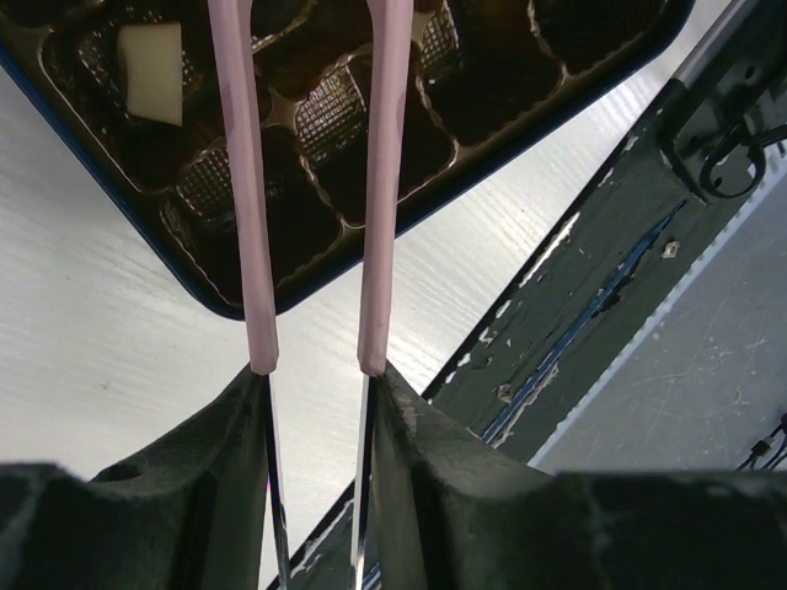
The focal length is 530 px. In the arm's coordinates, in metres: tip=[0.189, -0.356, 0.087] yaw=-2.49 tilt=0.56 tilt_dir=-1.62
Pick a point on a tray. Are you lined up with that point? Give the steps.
Tray: pixel (519, 60)
Going straight down, the gripper lands at: (250, 264)
Error right in the picture ≈ 0.083 m
Error up in the picture ≈ 0.075 m
Picture right, in the arm's axes = (cos(yaw), sin(yaw)) = (cos(-2.49), sin(-2.49)) = (-0.795, -0.606)
Picture up, in the arm's axes = (-sin(yaw), cos(yaw)) = (0.606, -0.795)
Move = error right × picture right + error up × picture up = 0.083 × (-0.795, -0.606) + 0.075 × (0.606, -0.795) = (-0.021, -0.110) m
Target = tip + move = (0.189, -0.356) + (-0.021, -0.110) = (0.168, -0.466) m
Distance to move = √((-0.021)² + (-0.110)²) = 0.112 m
Lined up (within 0.02 m)? 0.112 ≥ 0.02, so no
